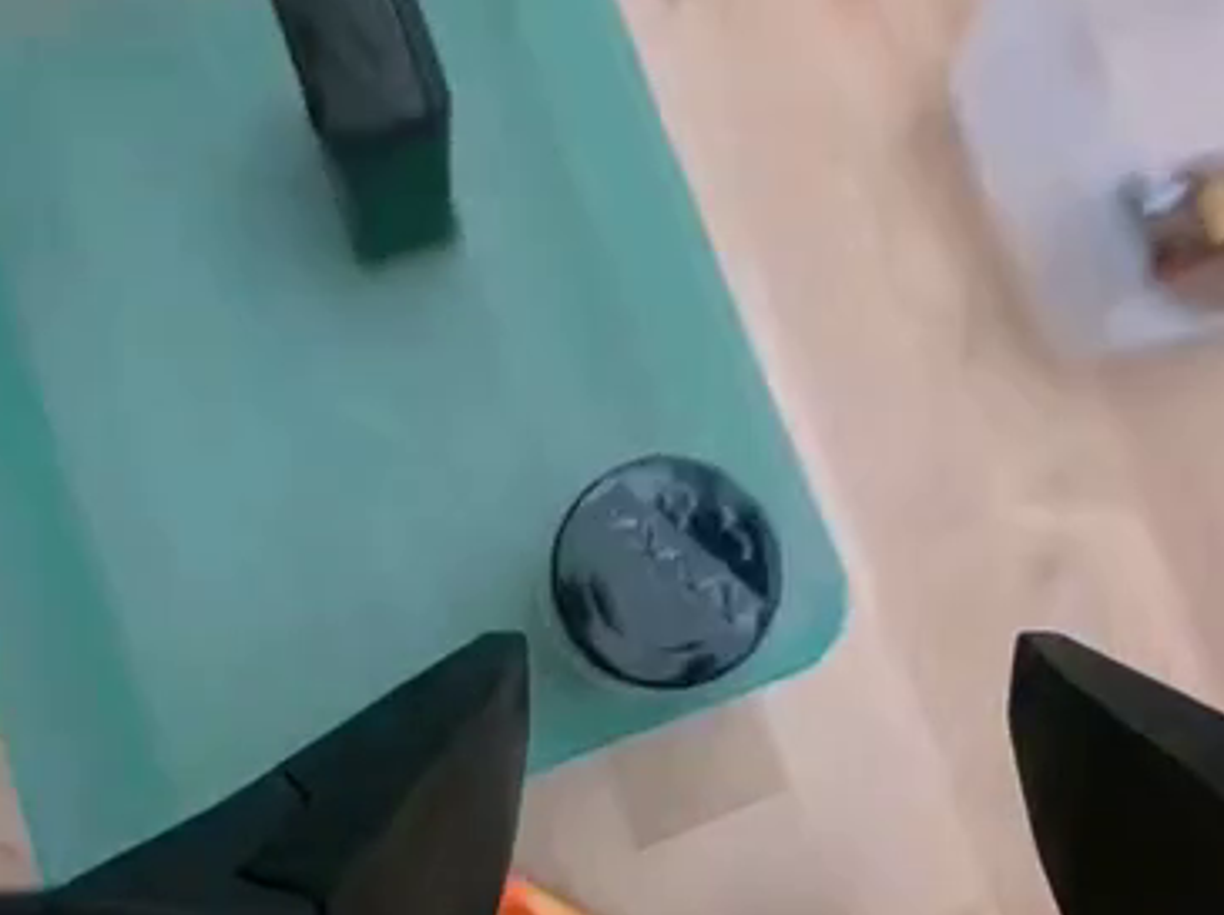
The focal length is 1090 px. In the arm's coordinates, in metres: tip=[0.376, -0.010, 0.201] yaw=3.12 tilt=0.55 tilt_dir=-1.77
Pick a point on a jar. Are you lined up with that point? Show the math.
Jar: pixel (662, 574)
Spot straight below the gripper: (669, 676)
Error right in the picture ≈ -0.001 m
Error up in the picture ≈ 0.019 m
Picture right, in the arm's axes = (cos(yaw), sin(yaw)) = (cos(3.12), sin(3.12)) = (-1.000, 0.022)
Picture up, in the arm's axes = (-sin(yaw), cos(yaw)) = (-0.022, -1.000)
Move = error right × picture right + error up × picture up = -0.001 × (-1.000, 0.022) + 0.019 × (-0.022, -1.000) = (0.001, -0.019) m
Goal = tip + move = (0.376, -0.010) + (0.001, -0.019) = (0.377, -0.029) m
Length of the move = √(0.001² + (-0.019)²) = 0.019 m
Lined up (within 0.02 m)? 0.019 < 0.02, so yes
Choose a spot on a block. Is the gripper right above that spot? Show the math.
Block: pixel (357, 72)
Spot straight below the gripper: (669, 676)
Error right in the picture ≈ -0.068 m
Error up in the picture ≈ 0.133 m
Picture right, in the arm's axes = (cos(yaw), sin(yaw)) = (cos(3.12), sin(3.12)) = (-1.000, 0.022)
Picture up, in the arm's axes = (-sin(yaw), cos(yaw)) = (-0.022, -1.000)
Move = error right × picture right + error up × picture up = -0.068 × (-1.000, 0.022) + 0.133 × (-0.022, -1.000) = (0.065, -0.134) m
Goal = tip + move = (0.376, -0.010) + (0.065, -0.134) = (0.441, -0.144) m
Length of the move = √(0.065² + (-0.134)²) = 0.149 m
Lined up (within 0.02 m)? 0.149 ≥ 0.02, so no
